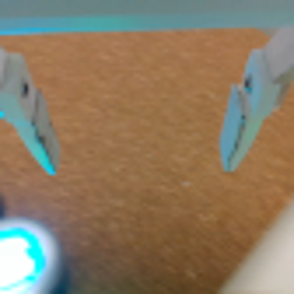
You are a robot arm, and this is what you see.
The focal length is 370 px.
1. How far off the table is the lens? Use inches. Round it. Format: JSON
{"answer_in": 11}
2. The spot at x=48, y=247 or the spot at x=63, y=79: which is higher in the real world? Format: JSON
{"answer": "spot at x=48, y=247"}
